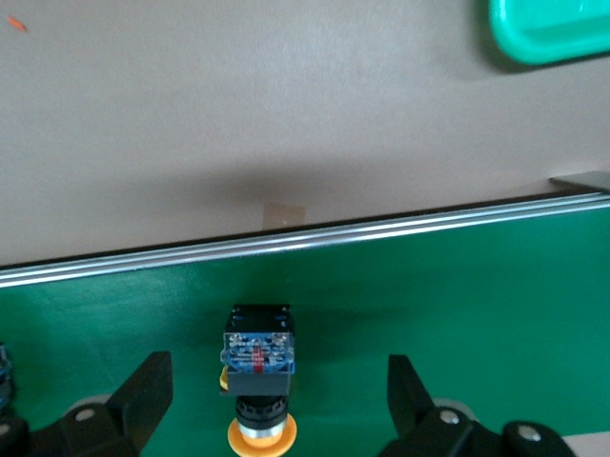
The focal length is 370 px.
**how much deeper in the frame is the spot at column 326, row 89 than the yellow-capped button @ column 260, row 357
a) 115 mm
b) 29 mm
c) 57 mm
d) 229 mm**
c

**How far does the spot at column 196, row 196 lie from the point of view of this shot?
a) 120 mm
b) 262 mm**
b

**For this photo, is the spot at column 585, row 148 or the spot at column 597, row 227 closer to the camera?
a) the spot at column 597, row 227
b) the spot at column 585, row 148**
a

**Tell me the distance from the viewpoint to the spot at column 285, row 90.
a) 60 mm
b) 242 mm
c) 120 mm
d) 30 mm**
b

**What is the distance between the camera and the spot at column 398, row 423?
a) 191 mm
b) 57 mm
c) 128 mm
d) 86 mm**
c

